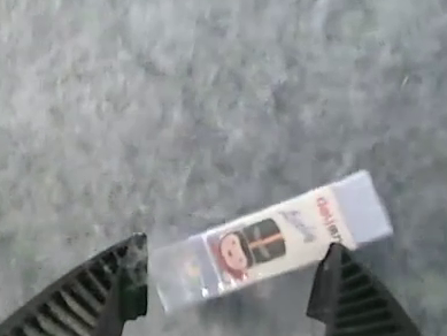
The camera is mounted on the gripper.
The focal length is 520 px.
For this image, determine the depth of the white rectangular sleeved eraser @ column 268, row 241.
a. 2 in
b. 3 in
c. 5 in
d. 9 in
c.
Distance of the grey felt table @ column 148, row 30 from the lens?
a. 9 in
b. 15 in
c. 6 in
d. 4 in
c.
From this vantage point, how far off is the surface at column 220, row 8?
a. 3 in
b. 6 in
b.
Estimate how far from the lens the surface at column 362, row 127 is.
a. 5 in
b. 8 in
a.
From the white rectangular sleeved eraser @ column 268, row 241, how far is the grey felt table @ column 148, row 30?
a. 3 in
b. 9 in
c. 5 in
a.
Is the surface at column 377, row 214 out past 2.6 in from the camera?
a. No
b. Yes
b.
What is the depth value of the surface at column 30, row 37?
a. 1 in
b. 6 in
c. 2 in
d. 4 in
b.
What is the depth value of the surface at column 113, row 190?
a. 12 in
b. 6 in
b.
